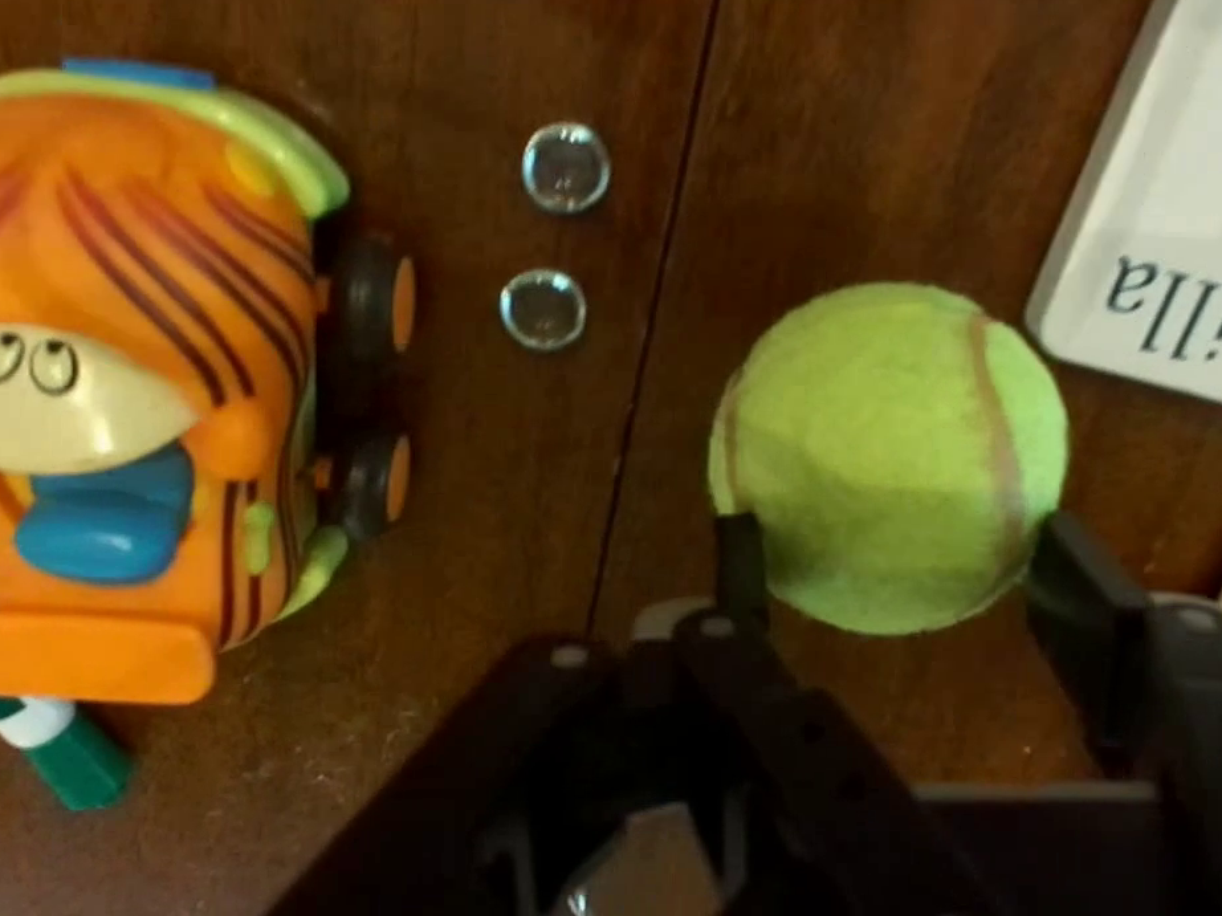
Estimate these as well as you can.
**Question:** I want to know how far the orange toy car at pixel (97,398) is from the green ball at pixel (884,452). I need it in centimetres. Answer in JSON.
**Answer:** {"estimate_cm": 13.1}

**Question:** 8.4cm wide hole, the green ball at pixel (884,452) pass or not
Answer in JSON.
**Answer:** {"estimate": true}

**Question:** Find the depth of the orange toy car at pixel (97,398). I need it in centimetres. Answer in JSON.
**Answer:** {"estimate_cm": 16.4}

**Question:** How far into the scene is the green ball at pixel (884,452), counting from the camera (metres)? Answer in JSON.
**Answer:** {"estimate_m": 0.148}

